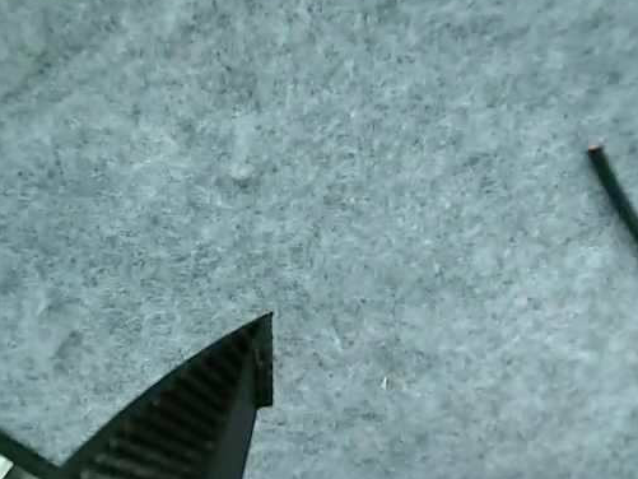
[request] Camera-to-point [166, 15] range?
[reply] Roughly 12.3 centimeters
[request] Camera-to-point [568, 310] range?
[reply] Roughly 15.0 centimeters
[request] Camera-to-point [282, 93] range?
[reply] Roughly 12.9 centimeters
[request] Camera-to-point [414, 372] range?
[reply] Roughly 15.7 centimeters
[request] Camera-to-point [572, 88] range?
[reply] Roughly 12.8 centimeters
